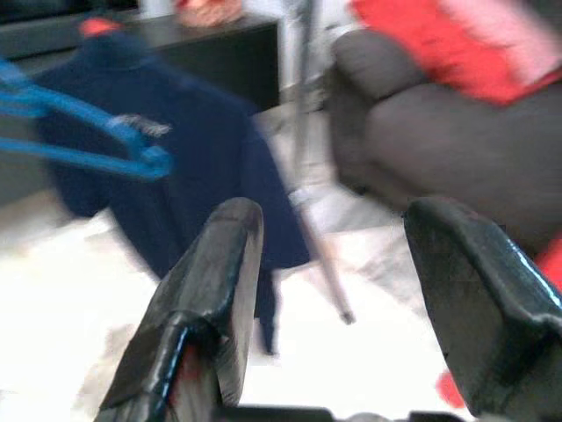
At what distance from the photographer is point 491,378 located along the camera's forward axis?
6.5 centimetres

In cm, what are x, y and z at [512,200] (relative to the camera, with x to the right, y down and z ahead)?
(54.1, -2.3, 82.7)

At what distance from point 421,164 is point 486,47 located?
1.149 feet

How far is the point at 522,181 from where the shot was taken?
816 millimetres

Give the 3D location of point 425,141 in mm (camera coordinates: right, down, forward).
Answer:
(371, -178, 913)

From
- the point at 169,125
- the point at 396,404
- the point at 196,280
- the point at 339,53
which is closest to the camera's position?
the point at 196,280

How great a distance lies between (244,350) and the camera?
2.87 inches

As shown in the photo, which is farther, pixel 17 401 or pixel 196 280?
pixel 17 401

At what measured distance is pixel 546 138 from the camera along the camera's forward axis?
82.3 centimetres

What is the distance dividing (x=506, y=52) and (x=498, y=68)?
43mm

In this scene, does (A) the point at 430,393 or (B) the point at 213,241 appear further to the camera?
(A) the point at 430,393

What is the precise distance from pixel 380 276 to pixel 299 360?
0.335 m

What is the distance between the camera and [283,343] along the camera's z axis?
86.6 centimetres

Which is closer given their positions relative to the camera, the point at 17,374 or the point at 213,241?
the point at 213,241

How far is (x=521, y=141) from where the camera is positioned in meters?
0.830

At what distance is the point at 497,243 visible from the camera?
68mm

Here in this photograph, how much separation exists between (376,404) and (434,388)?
0.139 m

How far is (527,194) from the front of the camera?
81.3cm

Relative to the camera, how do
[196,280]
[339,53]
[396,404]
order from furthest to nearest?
[339,53] → [396,404] → [196,280]

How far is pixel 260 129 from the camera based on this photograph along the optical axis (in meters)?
0.366

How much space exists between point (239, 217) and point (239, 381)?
34 mm

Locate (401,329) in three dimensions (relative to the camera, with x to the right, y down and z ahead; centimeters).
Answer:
(29.8, 29.8, 88.2)
